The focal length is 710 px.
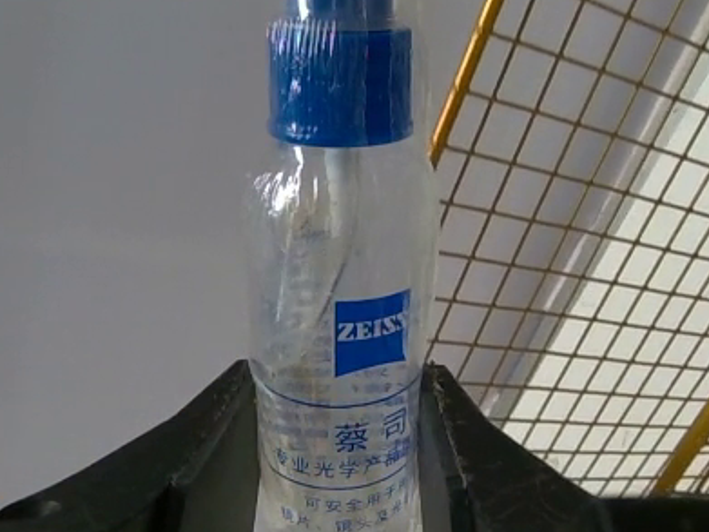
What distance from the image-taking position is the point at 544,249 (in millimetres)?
446

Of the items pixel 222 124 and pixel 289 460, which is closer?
pixel 289 460

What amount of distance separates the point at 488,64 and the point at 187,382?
0.243 meters

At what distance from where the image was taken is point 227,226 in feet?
1.209

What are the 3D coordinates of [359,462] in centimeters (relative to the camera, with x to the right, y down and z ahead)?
(0.1, 3.6, 12.8)

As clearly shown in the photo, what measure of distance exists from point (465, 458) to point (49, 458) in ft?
1.256

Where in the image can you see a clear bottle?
(339,347)

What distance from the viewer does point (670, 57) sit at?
1.304 feet

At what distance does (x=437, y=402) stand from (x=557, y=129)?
1.060 ft

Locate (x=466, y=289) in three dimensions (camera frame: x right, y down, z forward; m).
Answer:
(0.071, 0.015, 0.447)

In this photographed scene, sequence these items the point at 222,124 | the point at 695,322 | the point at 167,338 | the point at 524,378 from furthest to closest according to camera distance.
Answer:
1. the point at 524,378
2. the point at 167,338
3. the point at 695,322
4. the point at 222,124

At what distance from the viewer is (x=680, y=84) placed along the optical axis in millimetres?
391

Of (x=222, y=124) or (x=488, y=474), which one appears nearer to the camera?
(x=488, y=474)

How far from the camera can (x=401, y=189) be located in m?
0.116

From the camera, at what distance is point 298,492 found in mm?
132

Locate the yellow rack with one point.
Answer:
[671,220]

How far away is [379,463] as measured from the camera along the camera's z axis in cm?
13.0

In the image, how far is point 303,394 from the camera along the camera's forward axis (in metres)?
0.124

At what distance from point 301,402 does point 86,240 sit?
0.841 ft
